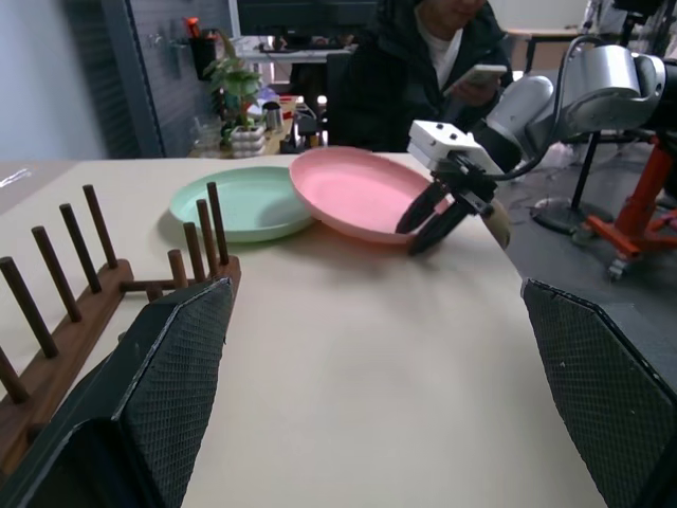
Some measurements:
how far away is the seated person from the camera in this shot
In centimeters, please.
92.3cm, roughly.
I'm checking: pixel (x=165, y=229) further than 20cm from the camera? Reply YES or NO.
YES
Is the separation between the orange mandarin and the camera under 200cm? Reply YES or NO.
I can't find the orange mandarin in this picture.
